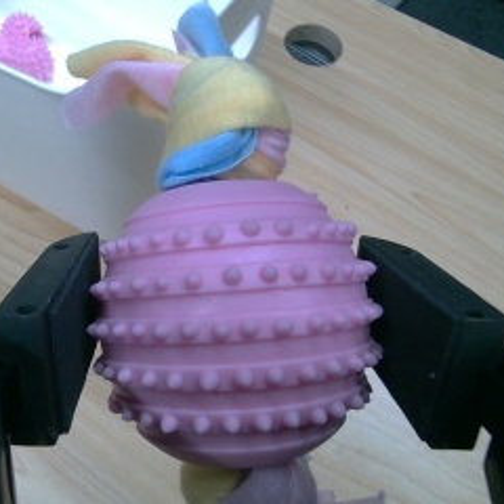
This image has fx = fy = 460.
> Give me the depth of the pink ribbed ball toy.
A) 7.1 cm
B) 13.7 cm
A) 7.1 cm
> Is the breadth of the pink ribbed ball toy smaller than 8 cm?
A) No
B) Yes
B) Yes
